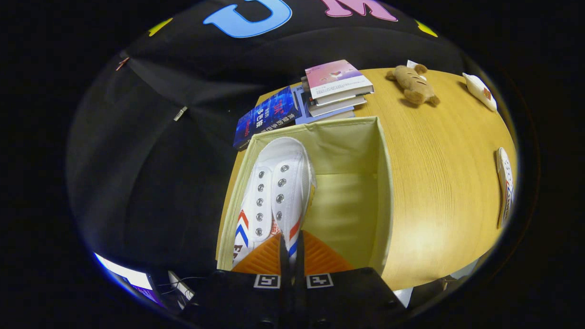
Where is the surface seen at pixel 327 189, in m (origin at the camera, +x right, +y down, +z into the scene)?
(0.074, 0.060, 0.318)

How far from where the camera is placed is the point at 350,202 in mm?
281

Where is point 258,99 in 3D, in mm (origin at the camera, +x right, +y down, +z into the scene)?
(-178, -390, 741)

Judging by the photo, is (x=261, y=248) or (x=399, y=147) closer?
(x=261, y=248)

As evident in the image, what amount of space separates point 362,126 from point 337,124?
0.033 m

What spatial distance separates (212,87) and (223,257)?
2.855ft

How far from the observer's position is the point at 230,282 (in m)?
0.053

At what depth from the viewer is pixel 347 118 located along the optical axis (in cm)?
18.4

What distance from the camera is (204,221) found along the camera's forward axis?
2.233ft

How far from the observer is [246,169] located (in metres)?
0.224

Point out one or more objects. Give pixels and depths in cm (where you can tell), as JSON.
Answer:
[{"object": "white shoe", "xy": [275, 194], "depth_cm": 14.6}, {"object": "open storage box", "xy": [383, 185]}, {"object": "wooden table", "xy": [436, 185]}, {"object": "plush toy", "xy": [414, 84]}]

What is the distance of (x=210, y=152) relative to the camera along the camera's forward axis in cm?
81.1

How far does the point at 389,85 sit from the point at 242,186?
0.576m

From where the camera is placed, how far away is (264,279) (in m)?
0.059

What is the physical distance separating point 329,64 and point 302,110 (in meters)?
0.246

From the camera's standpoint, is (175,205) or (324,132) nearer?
(324,132)

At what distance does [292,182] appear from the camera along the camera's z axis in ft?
0.478

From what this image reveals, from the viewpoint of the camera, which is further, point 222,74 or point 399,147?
point 222,74
